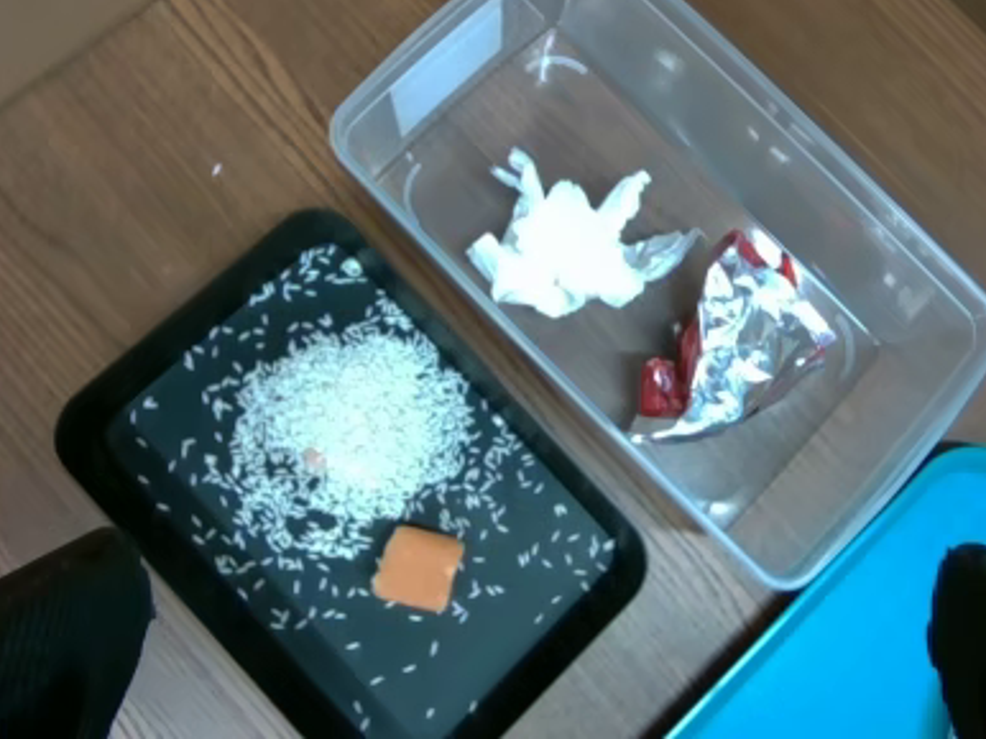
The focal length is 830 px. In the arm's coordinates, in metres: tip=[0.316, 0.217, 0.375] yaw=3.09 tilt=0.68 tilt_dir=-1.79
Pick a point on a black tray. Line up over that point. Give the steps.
Black tray: pixel (468, 661)
Going straight down, the gripper lands at: (445, 479)
Gap right in the picture ≈ 0.016 m
Gap up in the picture ≈ -0.095 m
Picture right, in the arm's axes = (cos(yaw), sin(yaw)) = (cos(3.09), sin(3.09)) = (-0.999, 0.052)
Picture up, in the arm's axes = (-sin(yaw), cos(yaw)) = (-0.052, -0.999)
Move = gap right × picture right + gap up × picture up = 0.016 × (-0.999, 0.052) + (-0.095) × (-0.052, -0.999) = (-0.011, 0.096) m
Target = tip + move = (0.316, 0.217) + (-0.011, 0.096) = (0.305, 0.313) m
Length of the move = √((-0.011)² + 0.096²) = 0.097 m
Already lined up (within 0.02 m)? 0.097 ≥ 0.02, so no
